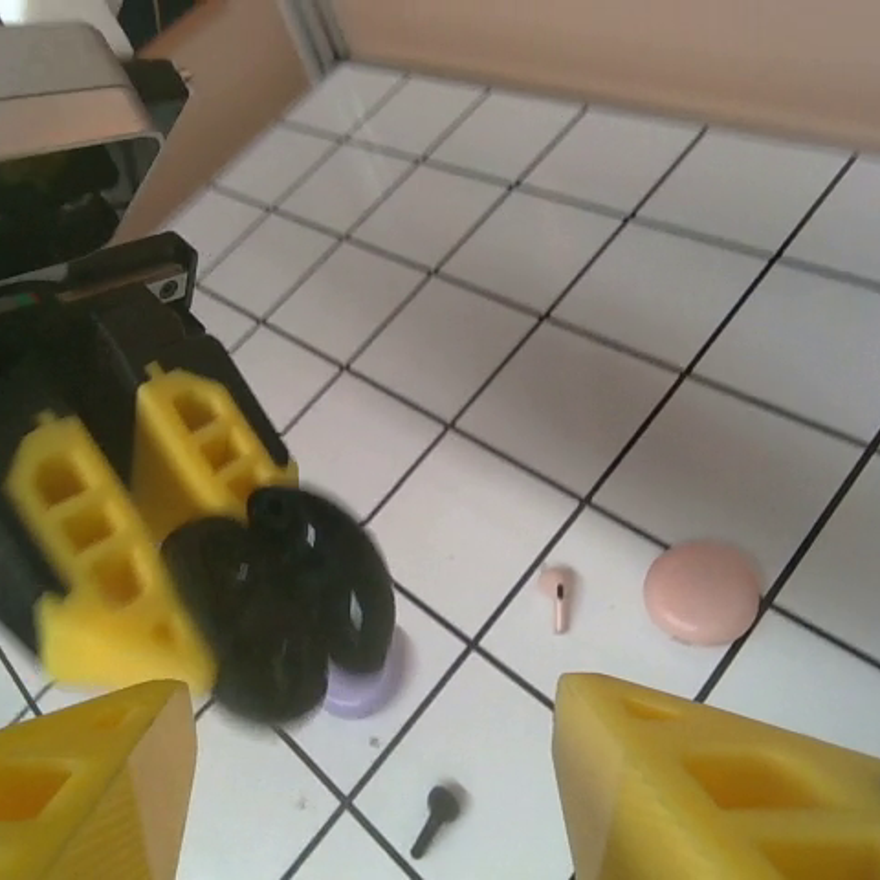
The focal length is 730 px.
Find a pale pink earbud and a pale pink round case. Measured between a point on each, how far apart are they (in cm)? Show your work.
Pale pink earbud: at (558, 594), depth ≈ 36.7 cm
Pale pink round case: at (701, 591), depth ≈ 33.3 cm
Gap across the image ≈ 5.8 cm
Depth gap = 36.7 - 33.3 = 3.4 cm
Distance = √(gap across the image² + depth gap²) = √(5.8² + 3.4²) = 6.7 cm
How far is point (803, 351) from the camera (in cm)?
40.1
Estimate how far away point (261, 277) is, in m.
0.610
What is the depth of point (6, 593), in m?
0.151
